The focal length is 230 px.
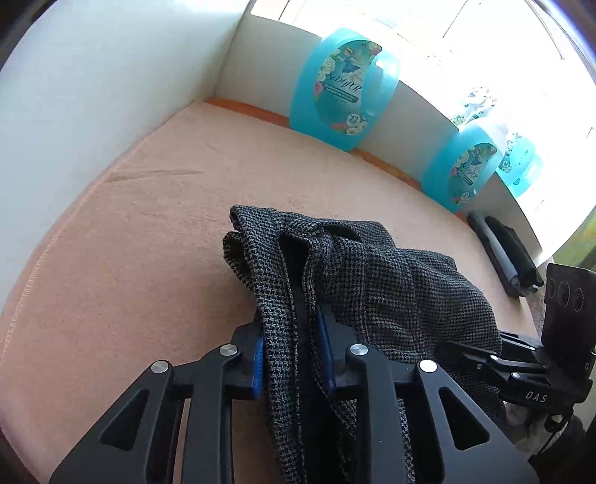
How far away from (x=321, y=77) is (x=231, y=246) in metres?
0.344

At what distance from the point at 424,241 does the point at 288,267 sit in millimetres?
264

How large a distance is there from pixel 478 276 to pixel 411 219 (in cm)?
19.5

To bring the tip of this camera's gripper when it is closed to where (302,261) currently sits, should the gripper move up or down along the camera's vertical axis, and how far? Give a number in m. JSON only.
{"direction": "up", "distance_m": 0.028}

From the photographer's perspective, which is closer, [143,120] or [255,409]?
[255,409]

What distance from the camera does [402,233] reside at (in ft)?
0.887

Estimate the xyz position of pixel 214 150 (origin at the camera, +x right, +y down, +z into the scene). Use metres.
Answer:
(-0.084, -0.104, 0.221)

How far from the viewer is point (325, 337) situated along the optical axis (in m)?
0.085

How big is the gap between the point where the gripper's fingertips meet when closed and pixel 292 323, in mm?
37

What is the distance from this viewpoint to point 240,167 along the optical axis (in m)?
0.217

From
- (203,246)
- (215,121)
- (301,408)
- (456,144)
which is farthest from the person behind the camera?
(456,144)

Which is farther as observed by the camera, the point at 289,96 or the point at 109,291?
the point at 289,96

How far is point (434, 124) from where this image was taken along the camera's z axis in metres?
0.386

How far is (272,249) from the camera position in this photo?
0.103 m

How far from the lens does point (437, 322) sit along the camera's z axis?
0.408ft

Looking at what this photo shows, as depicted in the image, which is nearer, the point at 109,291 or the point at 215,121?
the point at 109,291

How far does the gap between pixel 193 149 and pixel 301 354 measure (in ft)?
0.713

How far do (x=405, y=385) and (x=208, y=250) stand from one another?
132 millimetres

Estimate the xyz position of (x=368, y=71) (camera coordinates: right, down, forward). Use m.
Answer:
(0.125, -0.294, 0.285)

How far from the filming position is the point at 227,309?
0.406 ft

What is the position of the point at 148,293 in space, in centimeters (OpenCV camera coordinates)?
(-8.0, 2.6, 10.8)

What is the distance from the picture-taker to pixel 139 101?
0.167 m

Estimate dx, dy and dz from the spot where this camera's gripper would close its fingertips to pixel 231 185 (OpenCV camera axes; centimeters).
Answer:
(-5.4, -9.0, 6.4)

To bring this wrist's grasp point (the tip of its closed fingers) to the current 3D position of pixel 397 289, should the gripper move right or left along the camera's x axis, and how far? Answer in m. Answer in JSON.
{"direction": "right", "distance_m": 0.060}

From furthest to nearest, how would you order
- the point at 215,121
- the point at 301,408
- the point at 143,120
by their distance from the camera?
the point at 215,121 → the point at 143,120 → the point at 301,408

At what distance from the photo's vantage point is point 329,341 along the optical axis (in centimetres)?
8.3

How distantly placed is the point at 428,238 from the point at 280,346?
304 mm
